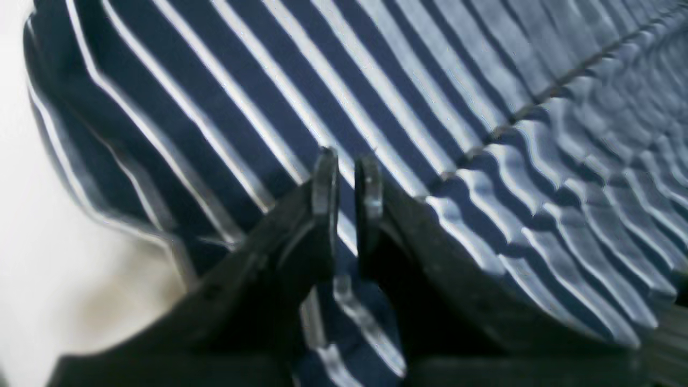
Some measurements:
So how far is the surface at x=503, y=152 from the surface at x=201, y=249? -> 0.225 metres
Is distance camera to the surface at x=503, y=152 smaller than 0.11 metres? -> no
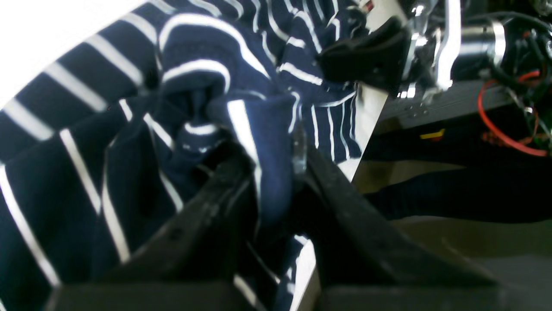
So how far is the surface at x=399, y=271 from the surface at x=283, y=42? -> 0.250 metres
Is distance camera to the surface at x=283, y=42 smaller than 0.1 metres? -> no
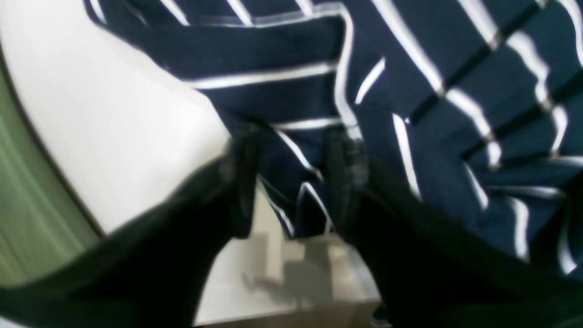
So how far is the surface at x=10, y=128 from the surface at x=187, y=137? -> 0.146 metres
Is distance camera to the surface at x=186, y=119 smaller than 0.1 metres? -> no
